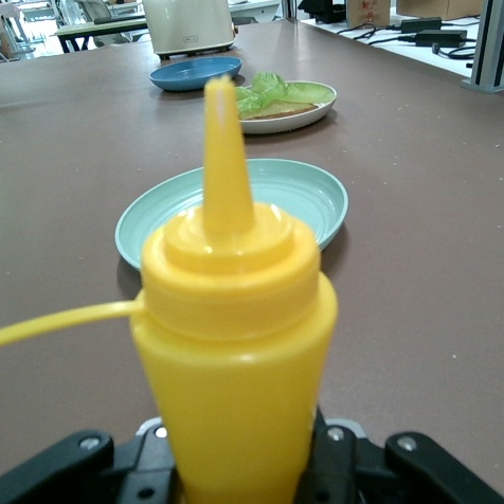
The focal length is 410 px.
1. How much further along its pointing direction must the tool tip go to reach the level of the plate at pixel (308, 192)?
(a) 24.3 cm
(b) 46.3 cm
a
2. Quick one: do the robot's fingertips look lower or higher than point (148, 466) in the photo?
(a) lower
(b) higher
b
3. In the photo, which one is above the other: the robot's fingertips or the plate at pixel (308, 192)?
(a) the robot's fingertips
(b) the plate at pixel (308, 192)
b
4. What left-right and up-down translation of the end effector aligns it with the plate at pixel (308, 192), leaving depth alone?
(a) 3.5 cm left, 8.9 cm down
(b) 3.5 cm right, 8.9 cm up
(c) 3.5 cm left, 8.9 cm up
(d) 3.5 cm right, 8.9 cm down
b
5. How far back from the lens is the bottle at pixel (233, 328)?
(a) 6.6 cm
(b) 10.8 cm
a
